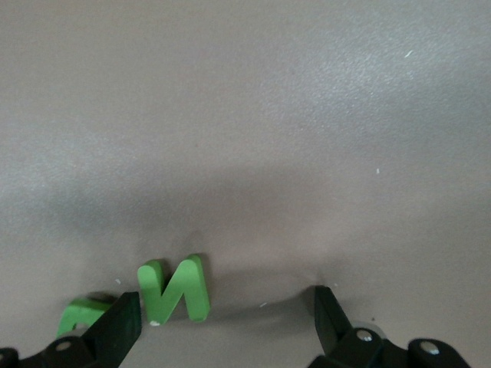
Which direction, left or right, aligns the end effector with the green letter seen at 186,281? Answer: Left
